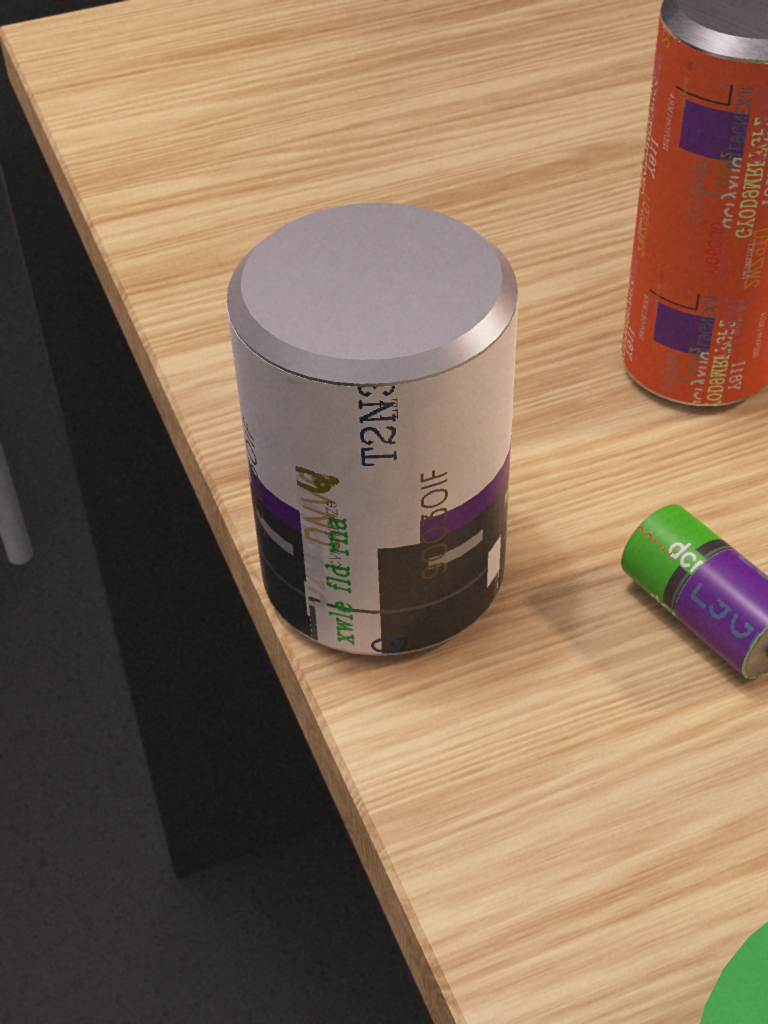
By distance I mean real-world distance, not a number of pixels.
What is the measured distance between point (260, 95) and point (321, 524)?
12.89 inches

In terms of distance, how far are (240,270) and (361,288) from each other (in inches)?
1.29

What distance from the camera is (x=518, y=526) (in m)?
0.456

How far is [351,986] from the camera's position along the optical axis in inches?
49.78

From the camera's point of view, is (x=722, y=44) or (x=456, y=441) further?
(x=722, y=44)

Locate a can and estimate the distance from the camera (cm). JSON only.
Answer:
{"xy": [377, 421], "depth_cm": 35.2}

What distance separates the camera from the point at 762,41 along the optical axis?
1.305 ft

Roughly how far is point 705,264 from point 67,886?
106.2cm

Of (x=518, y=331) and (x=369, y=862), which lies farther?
(x=518, y=331)

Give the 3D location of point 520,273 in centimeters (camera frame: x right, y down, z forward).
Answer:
(5.2, -9.0, 54.9)

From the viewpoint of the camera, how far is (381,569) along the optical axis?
1.280 feet

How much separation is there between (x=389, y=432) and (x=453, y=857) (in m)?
0.111

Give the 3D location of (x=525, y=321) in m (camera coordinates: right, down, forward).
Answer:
(0.051, -0.069, 0.529)

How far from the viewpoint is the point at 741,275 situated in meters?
0.449

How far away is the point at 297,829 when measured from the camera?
1.364m

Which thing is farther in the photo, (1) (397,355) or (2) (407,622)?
(2) (407,622)

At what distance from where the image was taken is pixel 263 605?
1.439 feet

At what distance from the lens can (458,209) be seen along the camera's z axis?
0.580 meters
